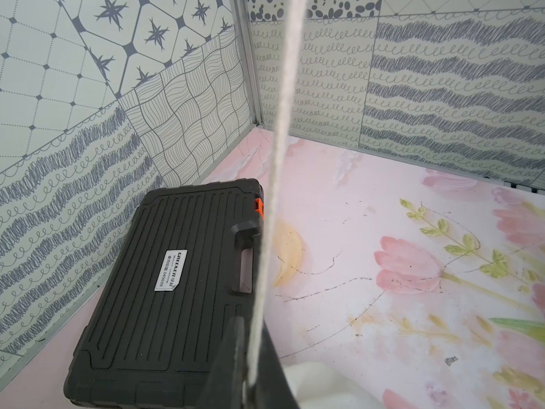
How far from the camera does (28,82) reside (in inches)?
11.84

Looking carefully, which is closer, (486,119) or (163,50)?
(163,50)

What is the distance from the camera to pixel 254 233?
44.1 cm

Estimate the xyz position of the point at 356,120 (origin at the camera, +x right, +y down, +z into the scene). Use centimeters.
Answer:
(22.3, -21.3, 66.2)

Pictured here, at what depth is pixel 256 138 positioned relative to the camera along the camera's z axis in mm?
728

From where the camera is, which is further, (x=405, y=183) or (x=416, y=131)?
(x=416, y=131)

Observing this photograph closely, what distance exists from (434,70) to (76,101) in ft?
2.22

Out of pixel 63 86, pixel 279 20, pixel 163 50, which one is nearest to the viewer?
pixel 63 86

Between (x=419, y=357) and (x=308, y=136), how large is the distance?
0.59 m

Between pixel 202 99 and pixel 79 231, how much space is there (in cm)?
39.9

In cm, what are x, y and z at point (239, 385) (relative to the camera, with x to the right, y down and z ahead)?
(-0.9, 4.6, 6.5)

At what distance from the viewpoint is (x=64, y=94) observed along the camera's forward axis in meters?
0.34

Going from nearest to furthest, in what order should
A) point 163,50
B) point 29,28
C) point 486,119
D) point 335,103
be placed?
point 29,28, point 163,50, point 486,119, point 335,103

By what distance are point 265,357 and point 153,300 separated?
0.35 m

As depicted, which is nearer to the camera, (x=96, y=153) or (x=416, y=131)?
(x=96, y=153)

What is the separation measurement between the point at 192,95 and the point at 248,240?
0.37 metres

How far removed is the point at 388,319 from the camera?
1.274 ft

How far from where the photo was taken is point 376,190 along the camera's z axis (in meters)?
0.55

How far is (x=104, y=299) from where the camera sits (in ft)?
1.19

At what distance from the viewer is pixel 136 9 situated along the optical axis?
1.301 feet

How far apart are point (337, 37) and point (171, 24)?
0.37 m

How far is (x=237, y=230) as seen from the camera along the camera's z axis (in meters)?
0.43

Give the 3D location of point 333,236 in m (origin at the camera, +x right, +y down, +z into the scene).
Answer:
(0.118, 0.058, 0.487)
